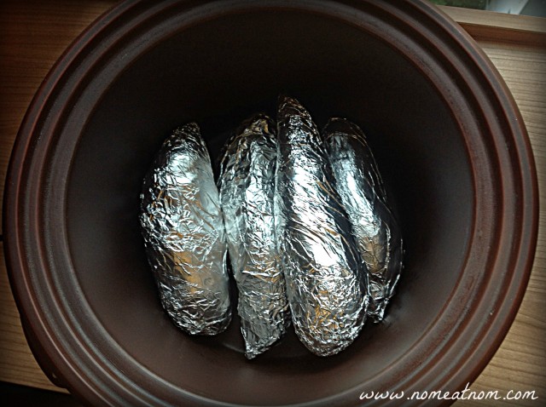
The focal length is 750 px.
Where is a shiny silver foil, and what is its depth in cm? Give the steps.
Pixel: (316, 237)
Opposite edges: (287, 97), (336, 352)
Apparent size = √((336 - 287)² + (352 - 97)²) = 260 px
True size ≈ 18.5 cm
Depth = focal length × true size / apparent size = 750 × 18.5 / 260 = 53.4 cm
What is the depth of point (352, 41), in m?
0.53
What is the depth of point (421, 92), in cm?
51.7
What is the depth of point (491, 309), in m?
0.46
